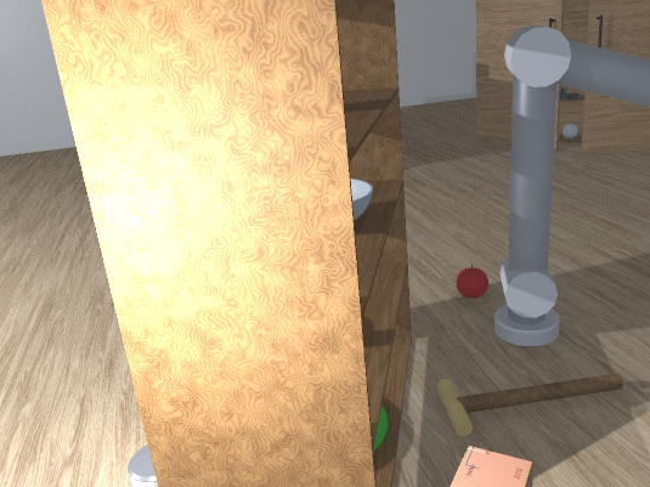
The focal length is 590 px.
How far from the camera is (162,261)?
0.59 meters

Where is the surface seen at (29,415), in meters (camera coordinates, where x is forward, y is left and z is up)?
(1.050, 0.502, -0.293)

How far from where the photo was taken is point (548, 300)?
1041 mm

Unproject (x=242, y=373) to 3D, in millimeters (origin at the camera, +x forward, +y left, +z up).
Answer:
(625, 85, -135)

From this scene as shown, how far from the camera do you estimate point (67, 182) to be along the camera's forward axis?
8.764 feet

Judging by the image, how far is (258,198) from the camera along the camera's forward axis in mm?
546

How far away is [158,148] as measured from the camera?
548mm

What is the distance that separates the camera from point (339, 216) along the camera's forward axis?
536 millimetres

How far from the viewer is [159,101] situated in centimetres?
53.0

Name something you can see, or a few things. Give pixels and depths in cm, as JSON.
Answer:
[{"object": "hammer", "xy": [518, 396], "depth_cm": 91.3}]

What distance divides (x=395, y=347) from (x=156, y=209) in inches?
25.89

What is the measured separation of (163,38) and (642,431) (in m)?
0.82

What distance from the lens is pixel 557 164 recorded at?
7.316ft

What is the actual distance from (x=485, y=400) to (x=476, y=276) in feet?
1.25

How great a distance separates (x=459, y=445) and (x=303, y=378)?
367 millimetres
